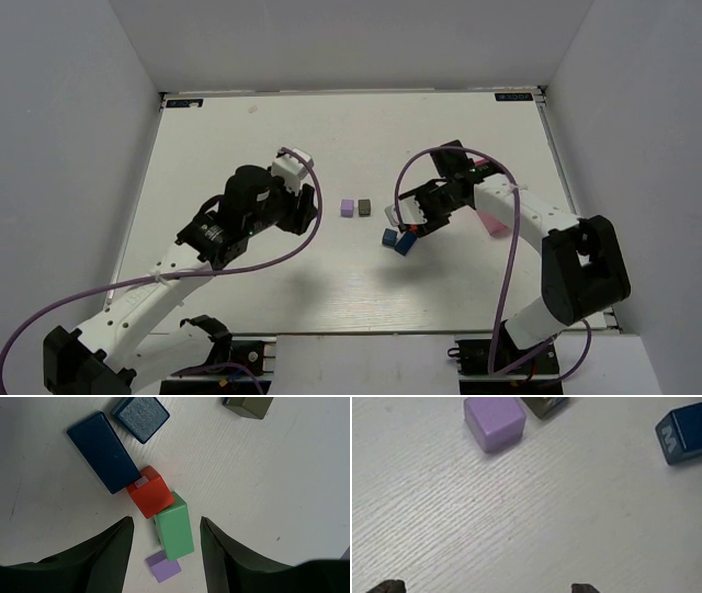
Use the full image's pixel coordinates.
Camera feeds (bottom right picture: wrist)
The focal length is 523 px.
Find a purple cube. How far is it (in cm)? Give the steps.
Pixel: (493, 417)
Edge pixels: (470, 431), (522, 405)
Size in the image = √((522 - 470)² + (431 - 405)²) = 58 px
True size ≈ 3.8 cm
Distance from the camera = focal length · true size / size in the image = 523 · 3.8 / 58 = 34.3 cm
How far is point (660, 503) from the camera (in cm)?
35.2
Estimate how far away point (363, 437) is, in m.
0.347
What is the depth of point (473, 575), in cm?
33.7
